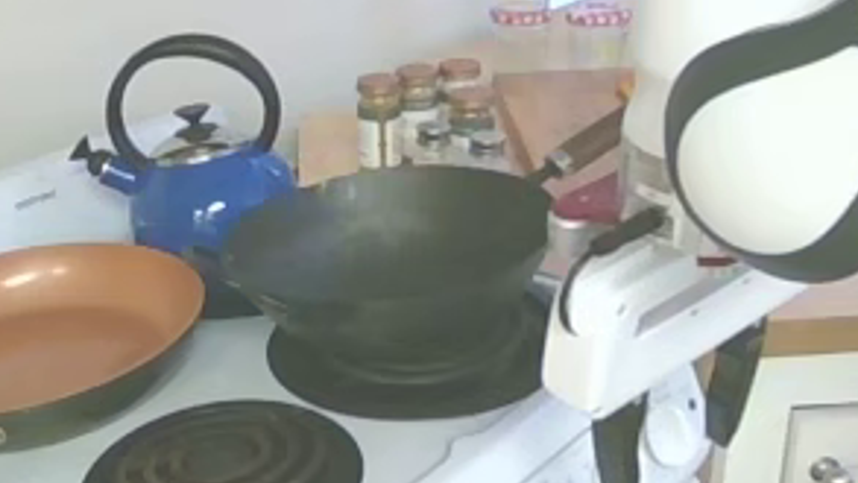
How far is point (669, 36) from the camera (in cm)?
52.7
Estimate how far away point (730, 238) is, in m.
0.439
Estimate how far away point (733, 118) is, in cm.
42.1
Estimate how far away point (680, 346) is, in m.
0.599
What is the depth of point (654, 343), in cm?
58.2
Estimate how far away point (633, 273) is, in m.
0.554
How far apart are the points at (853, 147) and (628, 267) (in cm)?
17.3
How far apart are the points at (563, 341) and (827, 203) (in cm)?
18.7
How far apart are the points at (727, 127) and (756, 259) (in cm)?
5.5
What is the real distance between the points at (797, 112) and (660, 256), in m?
0.172
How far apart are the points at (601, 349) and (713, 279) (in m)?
0.088
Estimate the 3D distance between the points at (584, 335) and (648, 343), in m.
0.043
